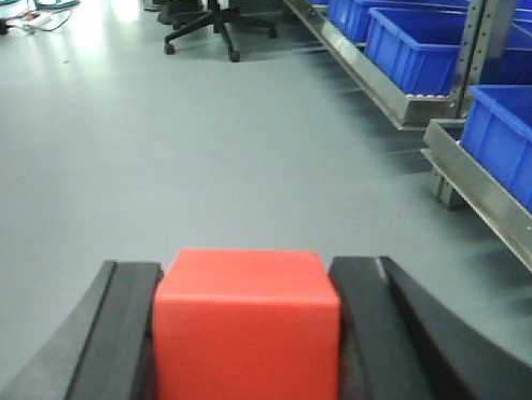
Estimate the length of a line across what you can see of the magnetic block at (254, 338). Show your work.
Real span ≈ 3.2 cm
Edges: (154, 338), (338, 338)
Apparent span = 338 − 154 = 184 px
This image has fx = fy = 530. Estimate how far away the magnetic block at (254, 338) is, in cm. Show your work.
Depth = focal length × real span / apparent span = 530 × 3.2 / 184 = 9.2 cm
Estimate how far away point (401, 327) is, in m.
0.090
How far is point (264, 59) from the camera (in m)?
2.766
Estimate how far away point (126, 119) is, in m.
2.281
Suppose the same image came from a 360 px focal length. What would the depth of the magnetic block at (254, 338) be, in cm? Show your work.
Depth = focal length × real span / apparent span = 360 × 3.2 / 184 = 6.3 cm
